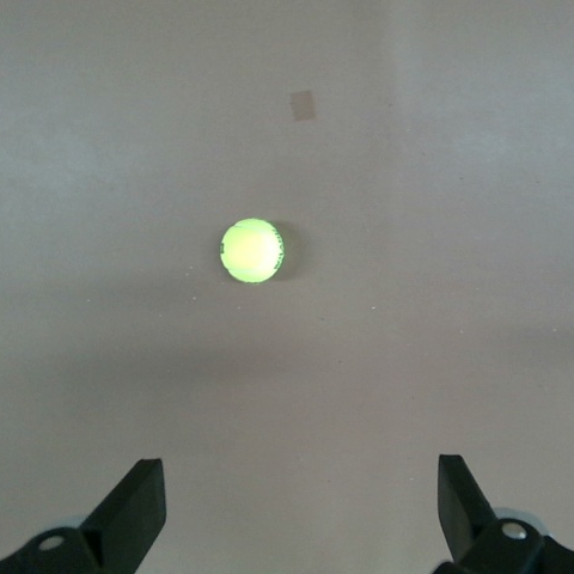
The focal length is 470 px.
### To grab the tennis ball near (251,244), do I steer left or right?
Left.

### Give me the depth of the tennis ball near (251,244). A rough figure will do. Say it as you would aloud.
Forty-nine centimetres.

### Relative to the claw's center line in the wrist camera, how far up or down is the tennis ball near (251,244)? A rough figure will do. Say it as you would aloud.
Up: eight centimetres.

